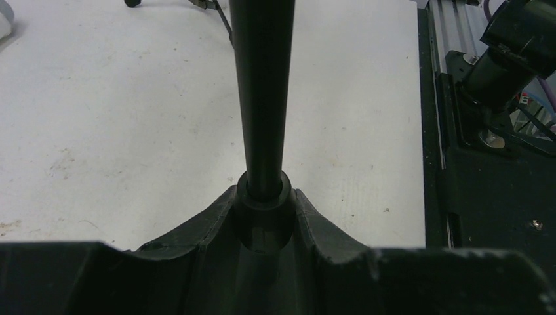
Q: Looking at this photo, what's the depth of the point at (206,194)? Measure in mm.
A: 269 millimetres
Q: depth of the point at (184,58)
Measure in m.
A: 0.379 metres
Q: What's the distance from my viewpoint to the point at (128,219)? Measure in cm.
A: 24.7 centimetres
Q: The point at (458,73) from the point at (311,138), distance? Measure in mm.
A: 262 millimetres
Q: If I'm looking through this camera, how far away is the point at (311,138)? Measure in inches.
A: 12.6 inches
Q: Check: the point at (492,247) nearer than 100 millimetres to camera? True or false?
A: false
